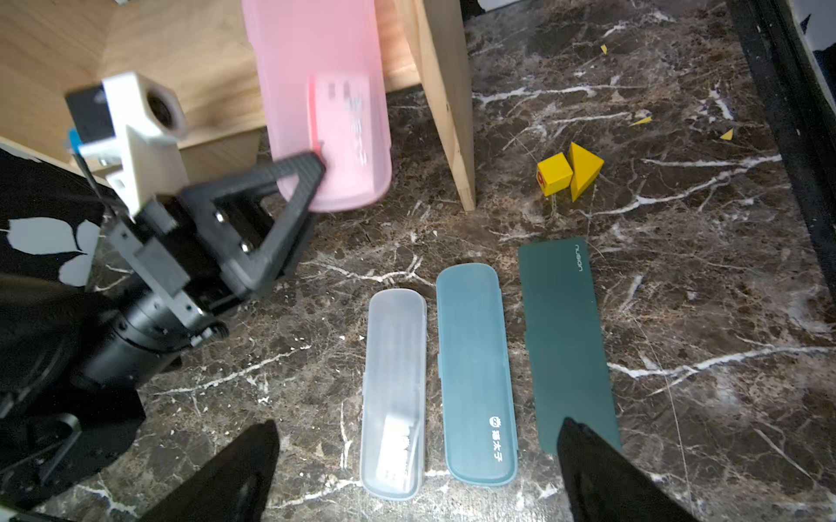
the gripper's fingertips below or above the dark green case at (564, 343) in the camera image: below
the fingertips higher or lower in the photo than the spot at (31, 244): lower
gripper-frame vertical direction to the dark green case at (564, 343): down
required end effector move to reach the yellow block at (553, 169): 156 mm to the right, 33 mm up, 284 mm forward
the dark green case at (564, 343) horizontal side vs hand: right
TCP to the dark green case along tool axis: 172 mm
